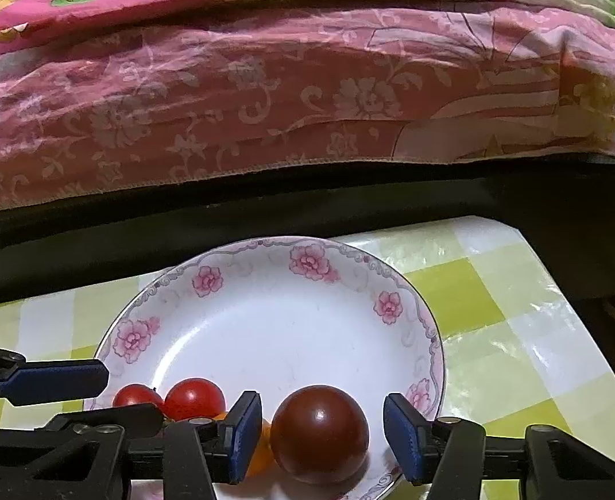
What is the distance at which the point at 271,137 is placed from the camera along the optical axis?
0.274m

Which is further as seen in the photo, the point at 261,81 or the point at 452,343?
the point at 261,81

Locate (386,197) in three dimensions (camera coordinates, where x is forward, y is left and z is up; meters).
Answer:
(0.290, -0.054, 0.037)

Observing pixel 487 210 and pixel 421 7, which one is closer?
pixel 421 7

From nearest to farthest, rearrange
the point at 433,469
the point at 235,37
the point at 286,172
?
the point at 433,469 → the point at 235,37 → the point at 286,172

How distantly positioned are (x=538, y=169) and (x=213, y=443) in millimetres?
298

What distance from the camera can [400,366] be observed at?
0.655 ft

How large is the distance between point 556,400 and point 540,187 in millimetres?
176

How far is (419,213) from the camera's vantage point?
0.300m

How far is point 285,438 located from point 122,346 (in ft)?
0.391

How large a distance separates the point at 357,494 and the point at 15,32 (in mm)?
377

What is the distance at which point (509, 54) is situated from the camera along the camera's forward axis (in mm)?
247

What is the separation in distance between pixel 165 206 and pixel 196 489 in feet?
0.799

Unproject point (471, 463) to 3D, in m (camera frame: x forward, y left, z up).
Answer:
(0.072, -0.033, -0.042)

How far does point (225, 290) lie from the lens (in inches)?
10.25

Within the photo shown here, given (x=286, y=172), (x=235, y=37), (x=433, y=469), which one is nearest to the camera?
(x=433, y=469)

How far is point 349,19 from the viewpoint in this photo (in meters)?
0.254

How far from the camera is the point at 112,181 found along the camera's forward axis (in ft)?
0.909

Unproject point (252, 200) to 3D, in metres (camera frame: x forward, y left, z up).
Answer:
(0.282, 0.037, 0.033)

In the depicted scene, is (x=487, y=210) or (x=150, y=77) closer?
(x=150, y=77)

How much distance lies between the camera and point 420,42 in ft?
0.814

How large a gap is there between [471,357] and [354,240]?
113mm

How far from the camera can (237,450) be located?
0.100 meters
